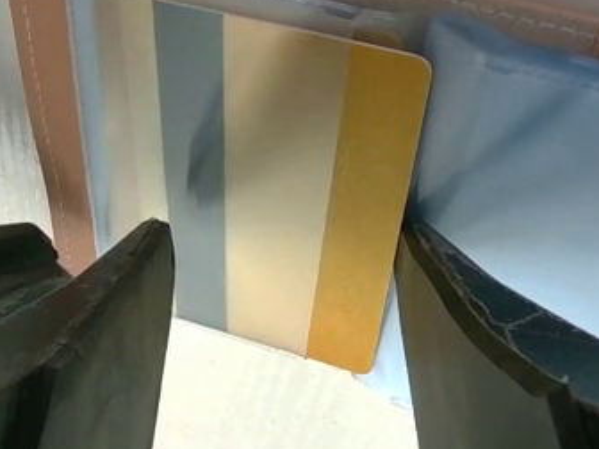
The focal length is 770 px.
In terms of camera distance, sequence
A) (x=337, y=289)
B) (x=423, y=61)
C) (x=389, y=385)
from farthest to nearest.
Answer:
(x=389, y=385) → (x=337, y=289) → (x=423, y=61)

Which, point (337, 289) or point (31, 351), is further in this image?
point (337, 289)

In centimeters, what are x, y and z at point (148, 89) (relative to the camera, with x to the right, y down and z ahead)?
(-2.9, -2.6, 14.5)

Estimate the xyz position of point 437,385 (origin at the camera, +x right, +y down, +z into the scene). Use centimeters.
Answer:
(1.9, 2.2, 10.8)

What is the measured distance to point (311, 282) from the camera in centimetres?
16.6

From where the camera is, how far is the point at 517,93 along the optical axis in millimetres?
119

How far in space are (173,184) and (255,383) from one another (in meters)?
0.07

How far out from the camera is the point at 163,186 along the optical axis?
0.16m

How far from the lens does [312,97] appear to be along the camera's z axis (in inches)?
5.27

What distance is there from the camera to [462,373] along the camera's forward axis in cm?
9.3

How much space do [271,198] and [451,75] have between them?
4.7cm

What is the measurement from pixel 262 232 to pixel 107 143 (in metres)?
0.04

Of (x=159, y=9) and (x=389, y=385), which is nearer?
(x=159, y=9)

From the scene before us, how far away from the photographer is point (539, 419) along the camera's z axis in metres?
0.07

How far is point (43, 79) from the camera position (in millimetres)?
155

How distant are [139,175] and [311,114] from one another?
4.4cm

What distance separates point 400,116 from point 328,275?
44mm

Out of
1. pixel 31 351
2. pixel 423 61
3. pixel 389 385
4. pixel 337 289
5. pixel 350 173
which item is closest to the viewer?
pixel 31 351

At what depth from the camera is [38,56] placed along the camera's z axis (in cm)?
15.1

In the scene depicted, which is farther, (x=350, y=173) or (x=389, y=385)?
(x=389, y=385)

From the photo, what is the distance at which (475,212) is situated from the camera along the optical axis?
14.0cm

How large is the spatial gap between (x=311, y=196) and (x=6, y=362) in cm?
7.8

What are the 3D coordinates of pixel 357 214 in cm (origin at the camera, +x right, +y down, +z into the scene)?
(1.1, -0.2, 14.9)
